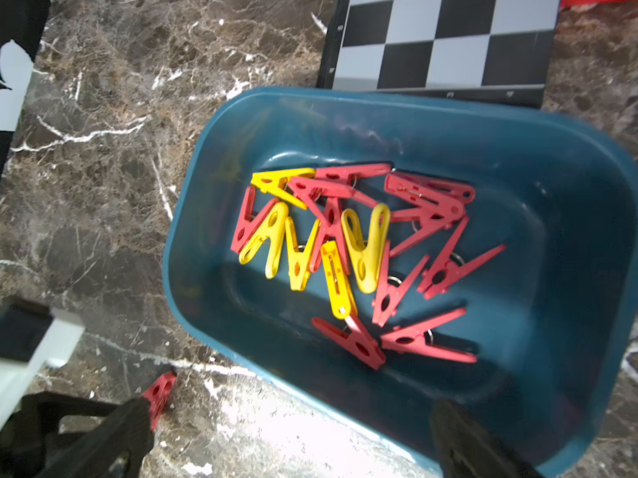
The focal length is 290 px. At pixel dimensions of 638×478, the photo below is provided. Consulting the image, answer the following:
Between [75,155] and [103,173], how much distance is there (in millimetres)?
66

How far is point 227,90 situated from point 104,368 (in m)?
0.305

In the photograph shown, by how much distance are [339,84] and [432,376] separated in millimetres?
202

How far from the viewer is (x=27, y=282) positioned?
13.31 inches

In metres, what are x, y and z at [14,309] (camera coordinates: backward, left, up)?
(-0.155, 0.188, -0.040)

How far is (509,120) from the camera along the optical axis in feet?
0.499

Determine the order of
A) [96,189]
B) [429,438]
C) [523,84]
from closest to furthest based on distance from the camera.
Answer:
[429,438], [523,84], [96,189]

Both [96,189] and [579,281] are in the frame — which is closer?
[579,281]

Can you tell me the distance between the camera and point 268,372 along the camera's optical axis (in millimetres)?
163

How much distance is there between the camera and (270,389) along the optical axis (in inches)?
9.06

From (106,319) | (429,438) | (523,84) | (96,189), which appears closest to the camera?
(429,438)

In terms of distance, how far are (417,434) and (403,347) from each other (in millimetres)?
52

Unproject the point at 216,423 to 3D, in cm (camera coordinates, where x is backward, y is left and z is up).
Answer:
(-23.8, 9.1, -15.1)

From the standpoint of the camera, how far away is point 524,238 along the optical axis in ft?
0.647

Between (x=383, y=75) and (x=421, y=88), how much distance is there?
0.028 m

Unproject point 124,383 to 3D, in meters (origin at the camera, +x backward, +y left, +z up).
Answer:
(-0.271, 0.202, -0.140)

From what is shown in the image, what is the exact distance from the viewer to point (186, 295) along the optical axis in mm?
200

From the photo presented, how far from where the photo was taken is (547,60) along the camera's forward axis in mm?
185

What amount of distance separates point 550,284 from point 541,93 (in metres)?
0.104

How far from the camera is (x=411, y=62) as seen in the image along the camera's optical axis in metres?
0.207

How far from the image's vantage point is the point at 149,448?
0.088m

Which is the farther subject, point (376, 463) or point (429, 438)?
point (376, 463)
